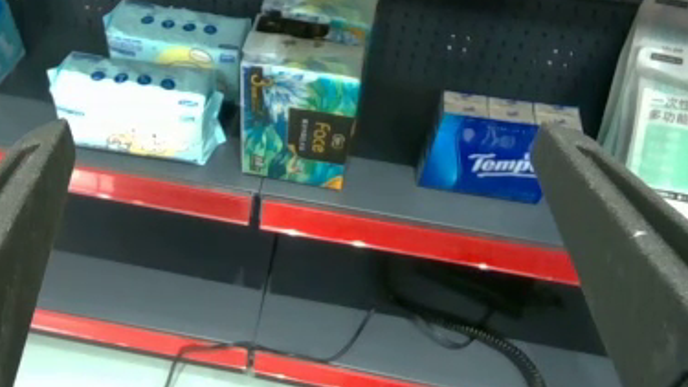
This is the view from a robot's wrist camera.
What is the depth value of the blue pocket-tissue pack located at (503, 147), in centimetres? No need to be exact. About 72cm from the camera.
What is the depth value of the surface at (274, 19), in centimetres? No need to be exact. About 66cm from the camera.
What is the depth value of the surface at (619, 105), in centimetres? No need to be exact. About 81cm from the camera.
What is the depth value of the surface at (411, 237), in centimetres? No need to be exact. About 75cm from the camera.
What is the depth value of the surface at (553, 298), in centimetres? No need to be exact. About 111cm from the camera.
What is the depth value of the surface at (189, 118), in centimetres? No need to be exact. About 70cm from the camera.
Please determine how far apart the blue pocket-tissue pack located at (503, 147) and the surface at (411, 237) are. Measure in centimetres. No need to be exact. 15cm
